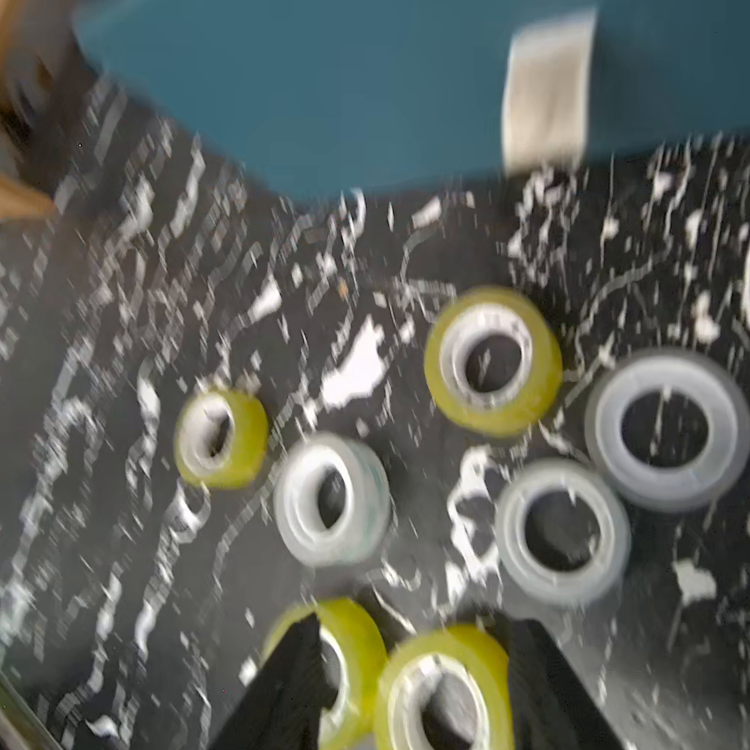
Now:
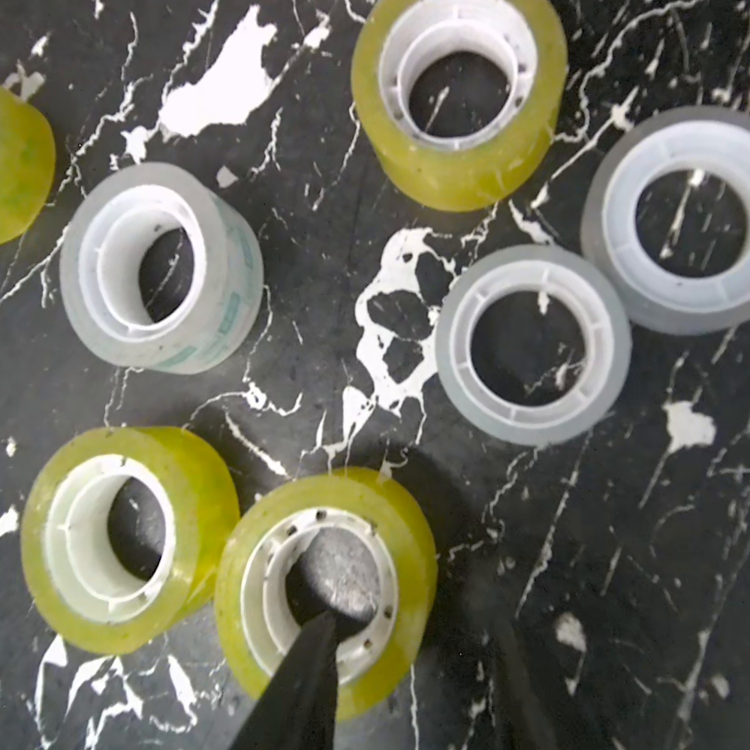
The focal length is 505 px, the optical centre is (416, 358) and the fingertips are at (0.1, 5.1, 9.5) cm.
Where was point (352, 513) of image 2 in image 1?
[454, 659]
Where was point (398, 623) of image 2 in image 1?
[491, 743]
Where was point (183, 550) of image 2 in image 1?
[353, 690]
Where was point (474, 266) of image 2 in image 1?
[518, 474]
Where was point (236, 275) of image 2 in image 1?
[372, 497]
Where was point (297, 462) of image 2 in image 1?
[421, 621]
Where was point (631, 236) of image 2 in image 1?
[620, 444]
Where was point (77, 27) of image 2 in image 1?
[275, 347]
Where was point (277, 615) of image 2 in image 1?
[416, 738]
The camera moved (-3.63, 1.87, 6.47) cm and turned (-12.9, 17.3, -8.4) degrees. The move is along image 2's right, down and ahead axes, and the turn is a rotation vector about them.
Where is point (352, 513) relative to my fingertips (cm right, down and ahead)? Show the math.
In image 1: (454, 659)
Lens distortion: small
Corrected for the turn = (454, 659) rotated by (12.9, -17.3, 8.4) degrees = (269, 519)
Parallax in x = 269 - 352 = -83 px
Pixels from centre = 269 - 416 = -147 px
Depth = (focal length * move right - pixels from centre * move ahead) / parallax = (505 * (-3.63) - (-147) * 6.47) / (-83) = (-1833.15 - (-951.09)) / (-83) = -882.06 / (-83) = 10.6 cm
Right of the camera: about -1.3 cm
Down from the camera: about 3.0 cm
Offset = (right, down, depth) - fingertips = (-1.3, 3.0, 10.6) - (0.1, 5.1, 9.5) = (-1.4, -2.1, 1.1) cm
Would the fingertips close on that exact spot? no
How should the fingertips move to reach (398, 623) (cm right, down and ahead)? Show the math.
In image 1: (491, 743)
Lens distortion: small
Corrected for the turn = (491, 743) rotated by (12.9, -17.3, 8.4) degrees = (294, 587)
Parallax in x = 294 - 398 = -104 px
Pixels from centre = 294 - 416 = -122 px
Depth = (focal length * move right - pixels from centre * move ahead) / parallax = (505 * (-3.63) - (-122) * 6.47) / (-104) = (-1833.15 - (-789.34)) / (-104) = -1043.81 / (-104) = 10.0 cm
Right of the camera: about -0.3 cm
Down from the camera: about 4.9 cm
Offset = (right, down, depth) - fingertips = (-0.3, 4.9, 10.0) - (0.1, 5.1, 9.5) = (-0.4, -0.2, 0.5) cm
Would the fingertips close on that exact spot? maybe
